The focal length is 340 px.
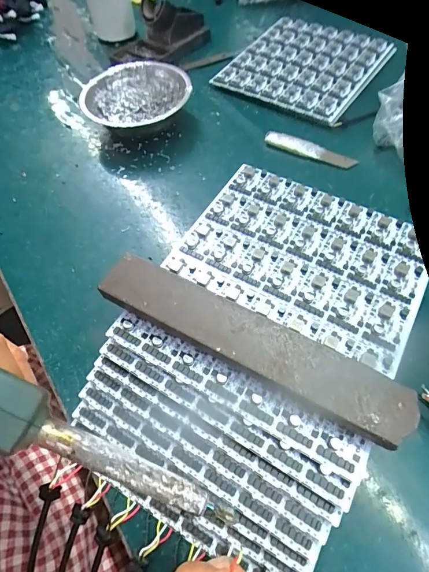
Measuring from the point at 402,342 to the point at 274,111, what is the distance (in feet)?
1.048

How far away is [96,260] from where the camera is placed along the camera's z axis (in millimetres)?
325

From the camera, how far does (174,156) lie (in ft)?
1.285

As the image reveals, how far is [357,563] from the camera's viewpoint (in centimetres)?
20.3

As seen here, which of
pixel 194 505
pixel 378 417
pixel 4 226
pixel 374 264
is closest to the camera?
pixel 194 505

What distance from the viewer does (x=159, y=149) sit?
0.392 metres

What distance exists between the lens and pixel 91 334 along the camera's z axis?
287 millimetres

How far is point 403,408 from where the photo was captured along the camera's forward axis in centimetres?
18.1

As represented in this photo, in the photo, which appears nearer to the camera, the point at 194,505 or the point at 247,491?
the point at 194,505

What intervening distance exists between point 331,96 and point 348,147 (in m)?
0.076

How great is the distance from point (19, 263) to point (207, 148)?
0.240 metres

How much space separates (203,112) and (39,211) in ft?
0.743

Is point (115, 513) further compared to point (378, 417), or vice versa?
point (115, 513)

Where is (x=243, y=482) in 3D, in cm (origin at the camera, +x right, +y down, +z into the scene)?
(1.7, 11.7, 20.2)

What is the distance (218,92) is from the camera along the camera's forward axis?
439 mm

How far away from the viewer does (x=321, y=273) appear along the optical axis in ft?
0.817

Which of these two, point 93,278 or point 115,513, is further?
point 93,278

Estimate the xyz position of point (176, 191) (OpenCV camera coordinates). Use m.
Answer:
(-0.041, -0.102, 0.364)

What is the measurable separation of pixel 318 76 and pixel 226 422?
43.2 cm

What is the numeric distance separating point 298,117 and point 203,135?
0.114m

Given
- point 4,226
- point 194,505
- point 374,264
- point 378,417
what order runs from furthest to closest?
point 4,226
point 374,264
point 378,417
point 194,505

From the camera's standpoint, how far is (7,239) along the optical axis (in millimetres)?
345

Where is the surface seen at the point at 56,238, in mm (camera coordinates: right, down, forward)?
(-157, -47, 336)
